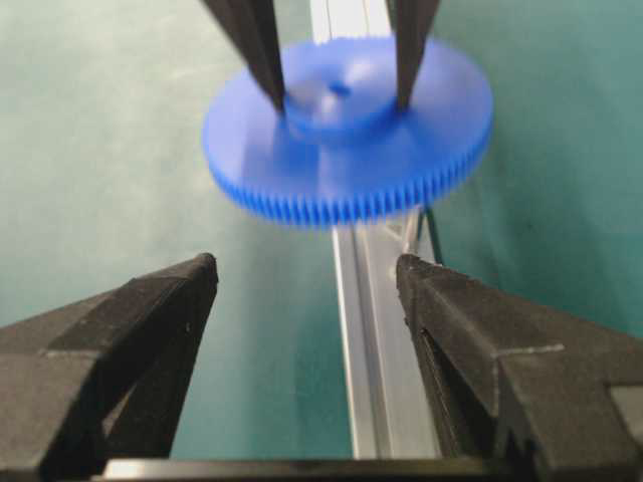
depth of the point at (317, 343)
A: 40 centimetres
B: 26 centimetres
A: 40 centimetres
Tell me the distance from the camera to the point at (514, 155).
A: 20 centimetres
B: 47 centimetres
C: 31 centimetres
B: 47 centimetres
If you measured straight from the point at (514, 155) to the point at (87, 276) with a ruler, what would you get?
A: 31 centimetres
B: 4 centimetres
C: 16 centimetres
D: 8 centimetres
A: 31 centimetres
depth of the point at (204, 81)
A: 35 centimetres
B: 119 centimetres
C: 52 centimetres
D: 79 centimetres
C: 52 centimetres
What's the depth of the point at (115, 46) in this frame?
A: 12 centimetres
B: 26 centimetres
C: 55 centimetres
C: 55 centimetres
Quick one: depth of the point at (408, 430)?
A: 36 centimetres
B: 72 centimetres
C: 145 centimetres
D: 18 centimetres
A: 36 centimetres
